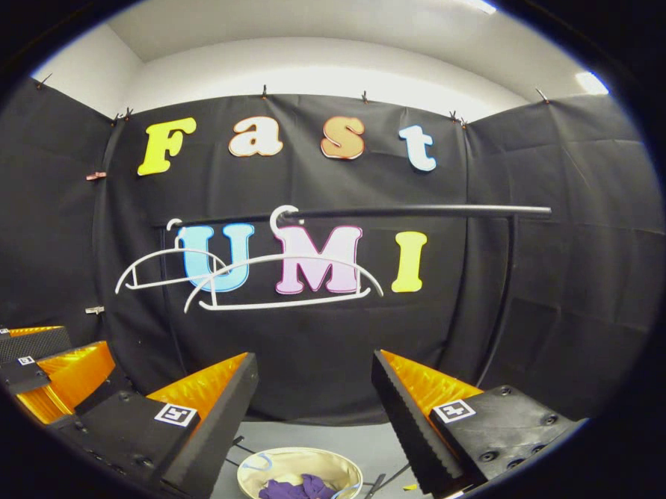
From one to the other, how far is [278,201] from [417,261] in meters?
0.643

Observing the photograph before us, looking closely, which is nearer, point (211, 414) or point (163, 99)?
point (211, 414)

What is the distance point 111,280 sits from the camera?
71.0 centimetres

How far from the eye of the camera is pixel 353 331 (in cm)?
93.7

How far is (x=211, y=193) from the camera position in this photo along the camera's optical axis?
2.738 feet

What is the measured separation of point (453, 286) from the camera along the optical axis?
102.7 cm

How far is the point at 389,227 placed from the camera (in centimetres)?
96.8

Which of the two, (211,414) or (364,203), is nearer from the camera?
(211,414)

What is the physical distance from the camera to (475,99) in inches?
51.94

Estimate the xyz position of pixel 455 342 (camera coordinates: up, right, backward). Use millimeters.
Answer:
(-512, 615, -984)

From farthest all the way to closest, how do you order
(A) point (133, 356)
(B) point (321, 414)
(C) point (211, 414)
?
(B) point (321, 414)
(A) point (133, 356)
(C) point (211, 414)

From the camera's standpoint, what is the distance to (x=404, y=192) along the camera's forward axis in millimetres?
1027

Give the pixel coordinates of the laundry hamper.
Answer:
[279,461]

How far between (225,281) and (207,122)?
0.806 m

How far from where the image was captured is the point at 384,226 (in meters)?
0.965

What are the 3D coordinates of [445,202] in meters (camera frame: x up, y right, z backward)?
(0.263, 0.557, -1.069)

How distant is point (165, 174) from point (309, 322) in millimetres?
930

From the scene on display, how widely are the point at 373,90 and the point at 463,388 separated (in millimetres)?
1541
